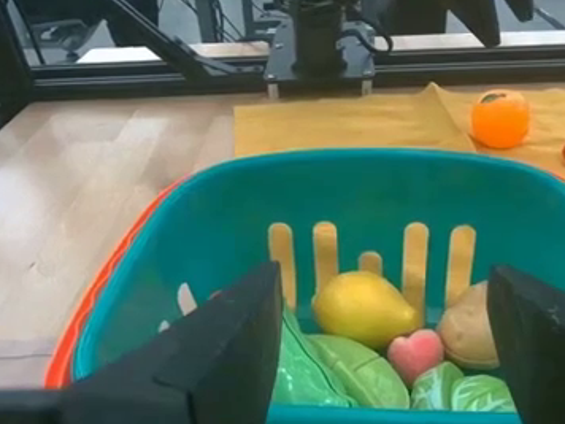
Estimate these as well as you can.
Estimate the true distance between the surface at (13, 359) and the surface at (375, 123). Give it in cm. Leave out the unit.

36.3

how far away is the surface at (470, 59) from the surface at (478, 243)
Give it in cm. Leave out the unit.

39.4

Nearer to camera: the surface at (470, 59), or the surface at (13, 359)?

surface at (13, 359)

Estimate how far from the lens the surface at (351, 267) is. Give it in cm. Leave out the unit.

30.1

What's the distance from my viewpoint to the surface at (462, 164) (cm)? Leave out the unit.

26.4

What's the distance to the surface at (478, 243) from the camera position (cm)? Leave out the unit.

27.9

